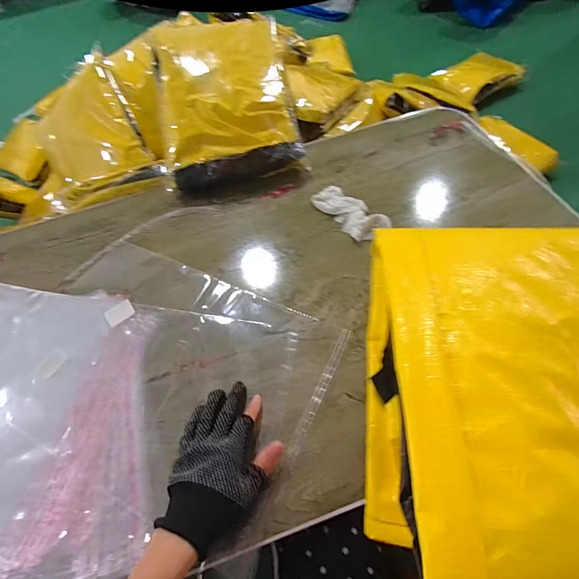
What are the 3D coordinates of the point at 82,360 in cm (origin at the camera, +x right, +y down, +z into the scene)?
(-28.9, 9.9, 48.6)

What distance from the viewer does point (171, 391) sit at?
17.93 inches

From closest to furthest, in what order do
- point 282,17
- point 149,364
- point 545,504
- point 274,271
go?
point 545,504
point 149,364
point 274,271
point 282,17

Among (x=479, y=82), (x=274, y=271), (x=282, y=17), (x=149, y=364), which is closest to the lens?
(x=149, y=364)

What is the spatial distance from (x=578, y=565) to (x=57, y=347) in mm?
596

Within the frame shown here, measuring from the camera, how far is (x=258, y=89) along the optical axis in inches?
24.66

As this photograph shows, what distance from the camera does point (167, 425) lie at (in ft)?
1.407

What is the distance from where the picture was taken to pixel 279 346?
1.559 ft

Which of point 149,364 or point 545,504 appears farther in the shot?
point 149,364

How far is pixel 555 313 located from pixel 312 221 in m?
0.373

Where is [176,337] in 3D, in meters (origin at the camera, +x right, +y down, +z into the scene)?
(-0.159, 0.068, 0.489)

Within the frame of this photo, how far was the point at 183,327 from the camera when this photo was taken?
0.497 metres

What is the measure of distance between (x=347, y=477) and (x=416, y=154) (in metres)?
0.577

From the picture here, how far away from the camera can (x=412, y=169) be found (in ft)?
2.131

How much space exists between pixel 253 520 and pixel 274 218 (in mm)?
436

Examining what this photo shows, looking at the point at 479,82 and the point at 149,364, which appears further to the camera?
the point at 479,82

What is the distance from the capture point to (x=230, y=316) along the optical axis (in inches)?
19.60

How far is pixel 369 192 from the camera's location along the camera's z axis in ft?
2.048

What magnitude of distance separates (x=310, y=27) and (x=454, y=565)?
240.4cm

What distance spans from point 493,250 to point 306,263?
0.266 m

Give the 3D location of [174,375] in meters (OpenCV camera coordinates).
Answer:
(-0.154, 0.116, 0.466)

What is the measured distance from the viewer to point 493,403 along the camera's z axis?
26.3 cm

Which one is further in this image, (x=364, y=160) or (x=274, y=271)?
(x=364, y=160)
